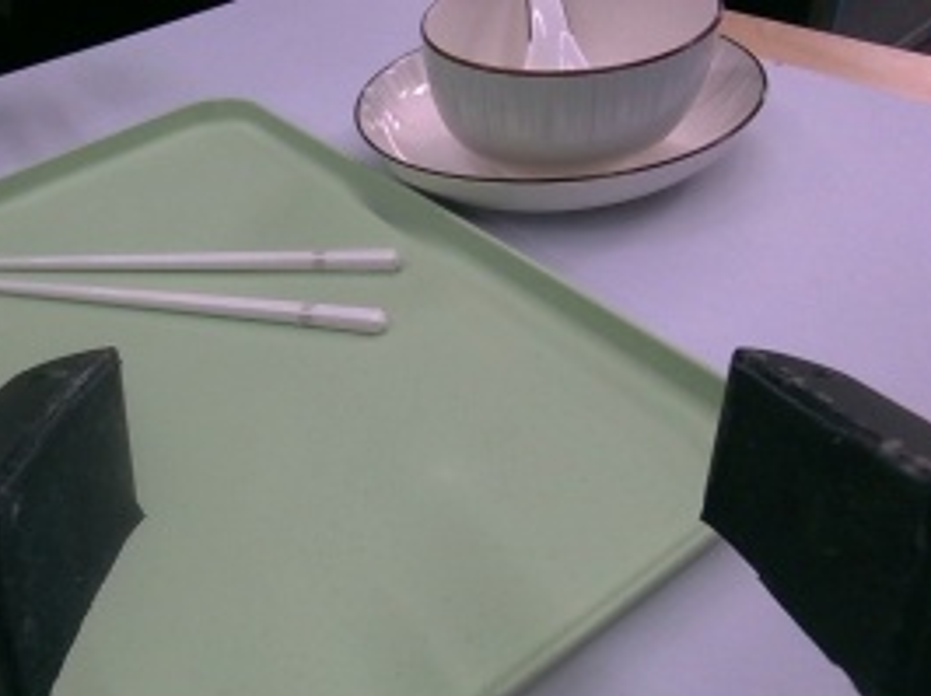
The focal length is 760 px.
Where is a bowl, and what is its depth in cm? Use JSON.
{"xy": [586, 113], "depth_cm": 27.4}
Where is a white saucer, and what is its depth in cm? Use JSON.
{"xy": [400, 124], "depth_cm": 37.0}
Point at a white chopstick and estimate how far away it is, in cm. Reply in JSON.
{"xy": [351, 320], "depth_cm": 28.2}
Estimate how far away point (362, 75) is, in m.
0.47
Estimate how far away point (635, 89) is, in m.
0.27
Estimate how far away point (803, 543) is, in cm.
8.6
